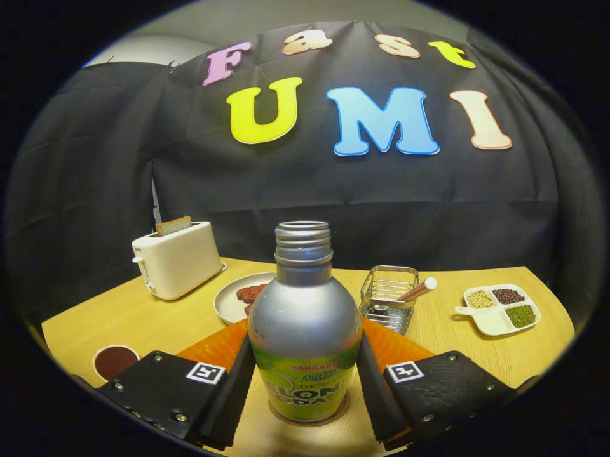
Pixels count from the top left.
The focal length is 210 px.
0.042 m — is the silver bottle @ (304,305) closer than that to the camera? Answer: no
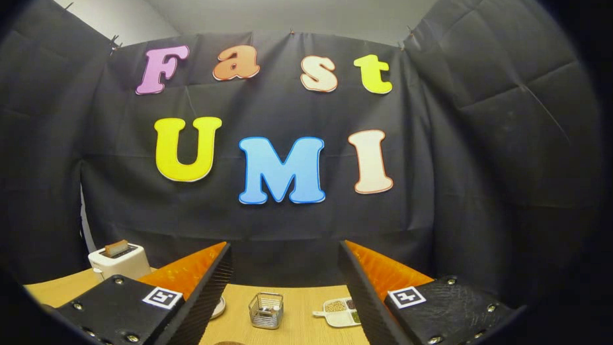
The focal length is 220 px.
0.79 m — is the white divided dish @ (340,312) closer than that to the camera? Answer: yes
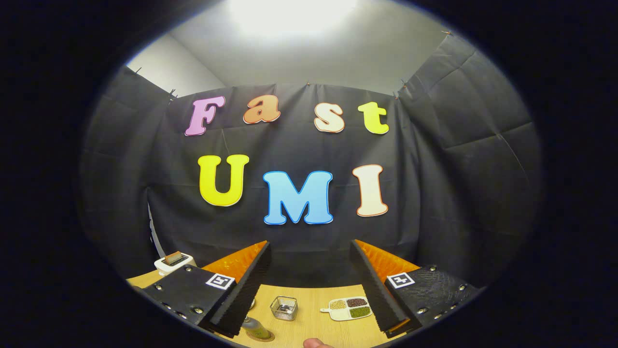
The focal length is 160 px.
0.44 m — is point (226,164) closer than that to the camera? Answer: no
